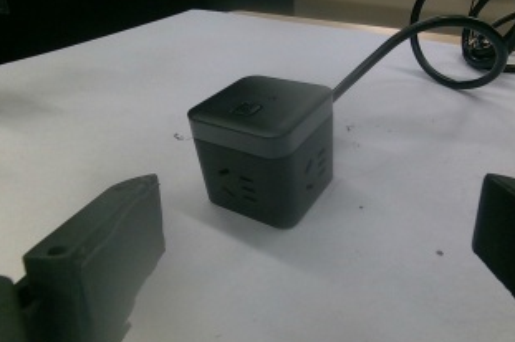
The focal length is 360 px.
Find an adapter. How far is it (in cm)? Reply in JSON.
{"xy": [264, 123], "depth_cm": 16.5}
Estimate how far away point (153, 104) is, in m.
0.330
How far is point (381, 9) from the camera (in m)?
1.505
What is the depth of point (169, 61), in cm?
42.3
